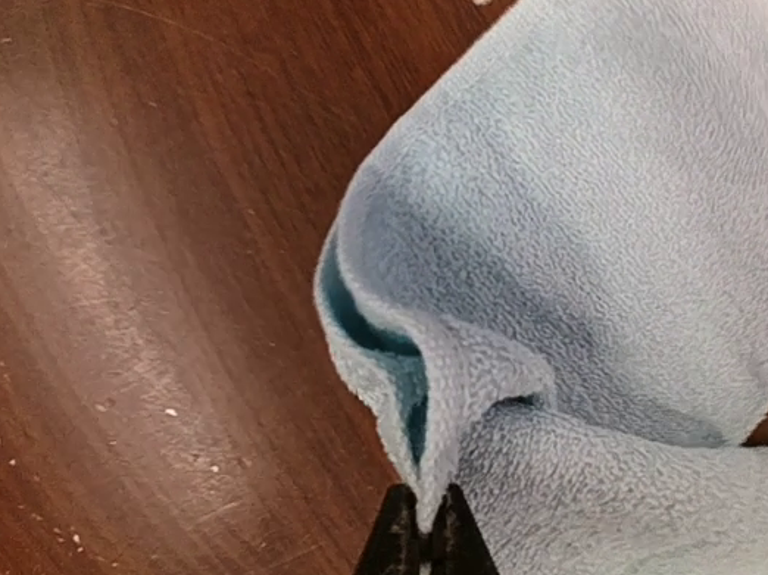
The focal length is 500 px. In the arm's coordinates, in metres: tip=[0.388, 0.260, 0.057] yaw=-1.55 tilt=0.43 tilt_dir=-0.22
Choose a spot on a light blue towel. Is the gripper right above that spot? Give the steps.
Light blue towel: pixel (595, 249)
Going straight down, the gripper lands at: (409, 431)
Offset right in the picture ≈ 0.053 m
Offset up in the picture ≈ 0.051 m
Picture right, in the arm's axes = (cos(yaw), sin(yaw)) = (cos(-1.55), sin(-1.55)) = (0.021, -1.000)
Picture up, in the arm's axes = (-sin(yaw), cos(yaw)) = (1.000, 0.021)
Move = offset right · picture right + offset up · picture up = 0.053 · (0.021, -1.000) + 0.051 · (1.000, 0.021) = (0.052, -0.052) m
New position = tip + move = (0.388, 0.260) + (0.052, -0.052) = (0.440, 0.208) m
Length of the move = √(0.052² + (-0.052)²) = 0.074 m
Lined up (within 0.02 m)? 0.074 ≥ 0.02, so no
